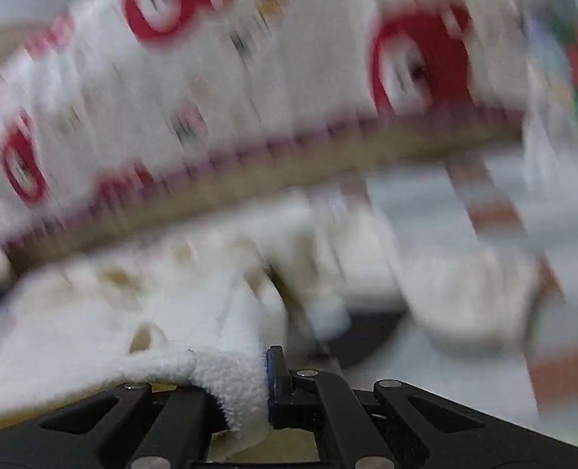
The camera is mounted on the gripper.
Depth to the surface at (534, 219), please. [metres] 0.424m
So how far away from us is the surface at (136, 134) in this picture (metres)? 0.723m
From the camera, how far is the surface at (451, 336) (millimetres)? 333mm
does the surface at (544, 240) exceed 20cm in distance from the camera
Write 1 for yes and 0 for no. 1
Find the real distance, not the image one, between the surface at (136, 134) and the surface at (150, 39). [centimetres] 20.2cm
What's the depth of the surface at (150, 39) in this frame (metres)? 0.620m
